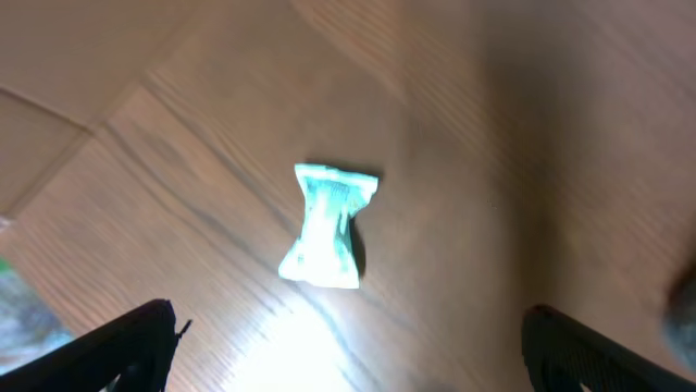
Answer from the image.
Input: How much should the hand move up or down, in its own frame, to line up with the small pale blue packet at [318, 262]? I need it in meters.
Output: 0.14 m down
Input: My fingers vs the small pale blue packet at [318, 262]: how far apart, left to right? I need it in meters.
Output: 0.03 m left
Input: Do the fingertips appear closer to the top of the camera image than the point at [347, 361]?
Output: yes
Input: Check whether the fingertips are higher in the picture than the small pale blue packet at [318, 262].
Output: no
